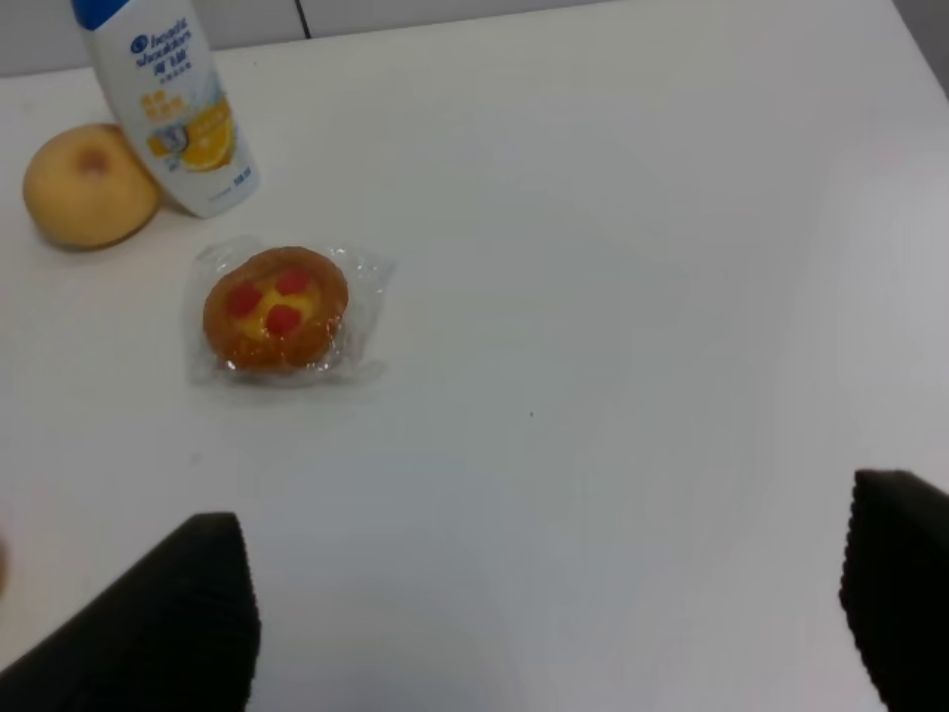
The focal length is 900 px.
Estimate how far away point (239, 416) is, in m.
0.46
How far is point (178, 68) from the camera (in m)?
0.48
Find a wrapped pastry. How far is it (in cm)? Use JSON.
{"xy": [278, 312], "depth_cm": 45.8}
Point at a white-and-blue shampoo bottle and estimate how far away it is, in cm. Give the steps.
Pixel: (168, 101)
Opposite edges: (116, 118), (220, 78)
Span in pixels = √((220 - 116)² + (118 - 78)²) = 111 px
Real span ≈ 6.0 cm
Depth = focal length · real span / span in pixels = 900 · 6.0 / 111 = 48.6 cm
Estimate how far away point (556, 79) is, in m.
0.62
